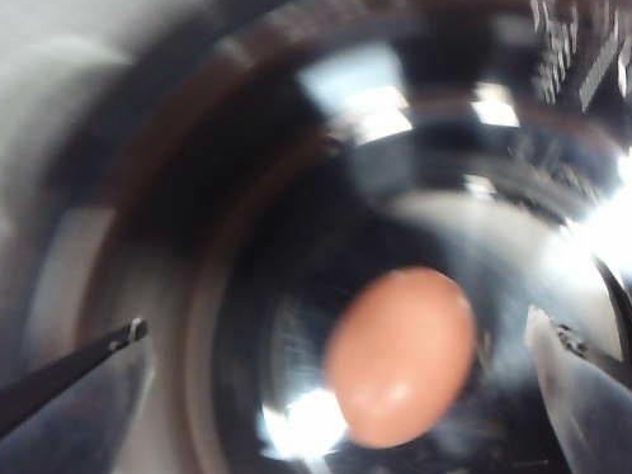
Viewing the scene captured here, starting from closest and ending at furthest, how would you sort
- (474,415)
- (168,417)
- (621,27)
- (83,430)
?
(83,430), (621,27), (168,417), (474,415)

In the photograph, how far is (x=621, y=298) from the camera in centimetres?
21.2

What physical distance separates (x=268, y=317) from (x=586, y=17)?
0.153m

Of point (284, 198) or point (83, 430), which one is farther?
point (284, 198)

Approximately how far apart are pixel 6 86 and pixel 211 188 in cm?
21.2

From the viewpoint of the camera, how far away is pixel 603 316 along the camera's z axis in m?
0.215

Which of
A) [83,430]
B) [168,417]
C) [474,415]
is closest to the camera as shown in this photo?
[83,430]

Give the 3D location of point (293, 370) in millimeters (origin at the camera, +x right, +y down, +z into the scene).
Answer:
(-9, 53, 227)

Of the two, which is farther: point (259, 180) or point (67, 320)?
point (259, 180)

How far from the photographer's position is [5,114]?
338 millimetres

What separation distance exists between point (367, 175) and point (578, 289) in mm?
95

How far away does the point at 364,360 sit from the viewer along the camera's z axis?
174mm

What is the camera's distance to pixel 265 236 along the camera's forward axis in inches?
8.88

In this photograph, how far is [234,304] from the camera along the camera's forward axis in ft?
0.727

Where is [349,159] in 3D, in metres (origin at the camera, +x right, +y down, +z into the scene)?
(0.013, -0.031, 0.226)

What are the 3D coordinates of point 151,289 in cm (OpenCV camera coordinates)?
(-5.3, 1.7, 18.9)

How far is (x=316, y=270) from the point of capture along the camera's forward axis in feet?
0.775

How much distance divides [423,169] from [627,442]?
0.490 ft

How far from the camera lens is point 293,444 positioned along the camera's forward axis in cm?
22.2

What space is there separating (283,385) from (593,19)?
166mm

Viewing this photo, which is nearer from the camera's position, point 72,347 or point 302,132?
point 72,347

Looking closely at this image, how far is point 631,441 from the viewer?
0.096 meters

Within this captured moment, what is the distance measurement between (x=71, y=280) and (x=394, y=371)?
0.315ft
